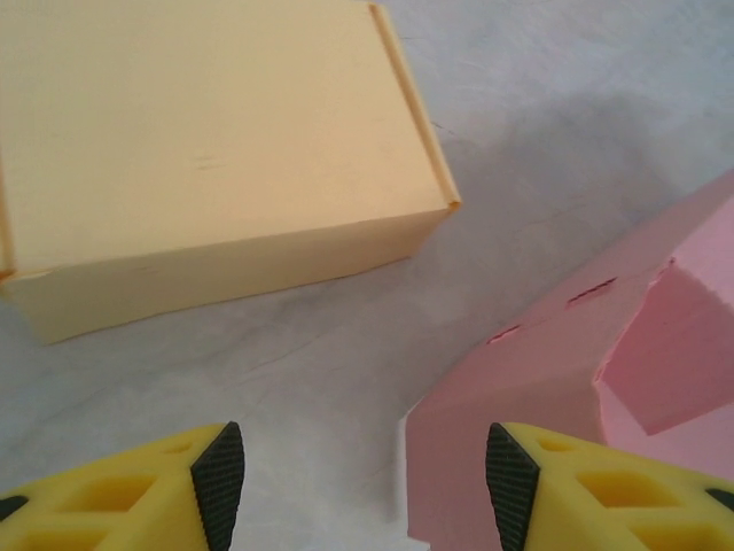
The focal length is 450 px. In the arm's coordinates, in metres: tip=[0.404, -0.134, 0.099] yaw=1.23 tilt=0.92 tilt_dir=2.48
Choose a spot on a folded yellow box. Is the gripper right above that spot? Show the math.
Folded yellow box: pixel (217, 150)
Spot straight below the gripper: (279, 457)
Offset right in the image ≈ -0.036 m
Offset up in the image ≈ 0.090 m
Image right, in the arm's axes = (cos(yaw), sin(yaw)) = (cos(1.23), sin(1.23)) = (0.334, 0.942)
Image up, in the arm's axes = (-sin(yaw), cos(yaw)) = (-0.942, 0.334)
Move = offset right · image right + offset up · image up = -0.036 · (0.334, 0.942) + 0.090 · (-0.942, 0.334) = (-0.097, -0.004) m
Goal = tip + move = (0.404, -0.134) + (-0.097, -0.004) = (0.307, -0.138) m
Distance to move = √((-0.097)² + (-0.004)²) = 0.097 m
Lined up (within 0.02 m)? 0.097 ≥ 0.02, so no
